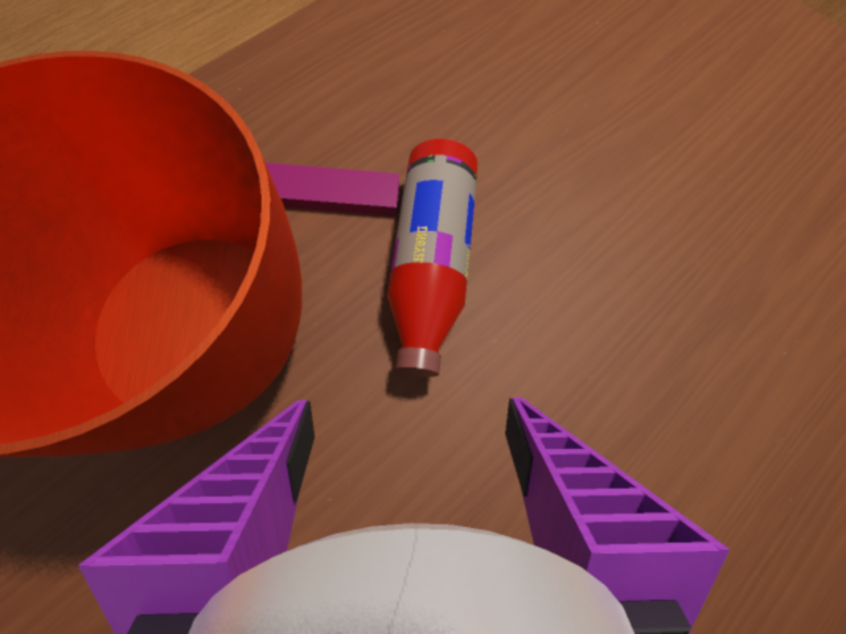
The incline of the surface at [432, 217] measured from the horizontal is 6°.
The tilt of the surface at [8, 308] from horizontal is 80°.
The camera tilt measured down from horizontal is 71°.
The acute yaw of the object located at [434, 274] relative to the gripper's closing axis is 82°.
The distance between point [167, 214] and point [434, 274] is 202 mm.
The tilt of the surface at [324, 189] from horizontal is 0°.
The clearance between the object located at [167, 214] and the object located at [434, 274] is 58 mm.
